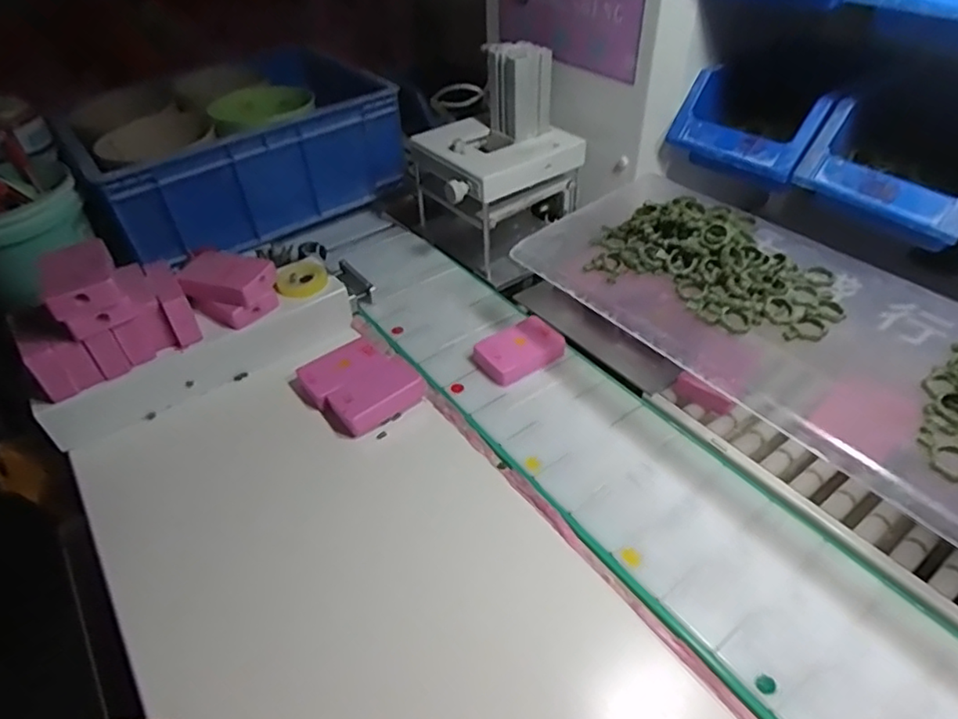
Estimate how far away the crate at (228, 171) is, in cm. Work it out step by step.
Edge pixels: (84, 201), (399, 104)
Physical span ~ 38.8 cm
Span in the image = sqrt((399 - 84)**2 + (201 - 104)**2) = 330 px
Focal length ~ 610 px
Distance = focal length * physical span / span in the image = 610 * 38.8 / 330 = 71.7 cm
